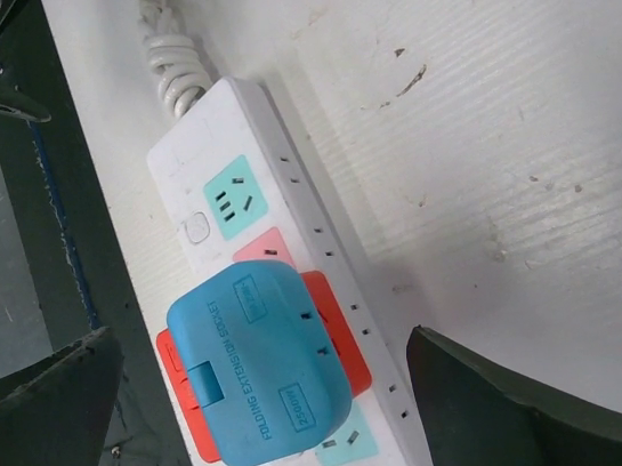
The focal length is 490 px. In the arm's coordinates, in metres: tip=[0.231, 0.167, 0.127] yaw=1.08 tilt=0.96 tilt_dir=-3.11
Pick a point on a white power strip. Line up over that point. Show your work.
White power strip: at (231, 130)
Where the gripper would land: (281, 333)
Error right in the picture: about -0.078 m
Error up in the picture: about 0.084 m
Picture right, in the arm's axes = (cos(yaw), sin(yaw)) = (cos(1.08), sin(1.08)) = (0.471, 0.882)
Picture up, in the arm's axes = (-sin(yaw), cos(yaw)) = (-0.882, 0.471)
Move = error right * picture right + error up * picture up = -0.078 * (0.471, 0.882) + 0.084 * (-0.882, 0.471) = (-0.111, -0.029) m
New position = tip + move = (0.231, 0.167) + (-0.111, -0.029) = (0.120, 0.138) m
Distance to move = sqrt((-0.111)^2 + (-0.029)^2) = 0.115 m
Lined up before the move (within 0.02 m)? 0.115 >= 0.02, so no
